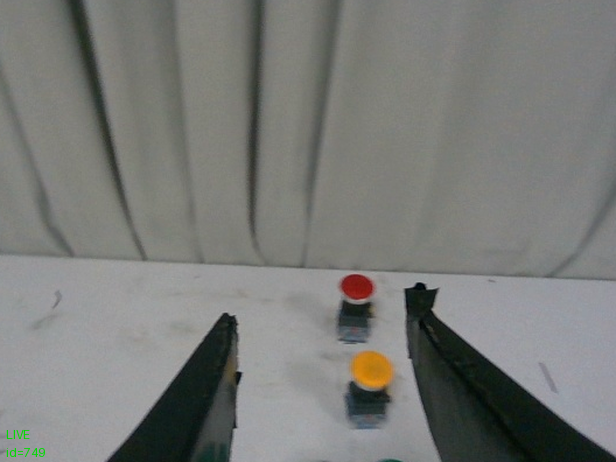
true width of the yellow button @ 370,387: 3.7 centimeters
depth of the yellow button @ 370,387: 40.3 centimeters
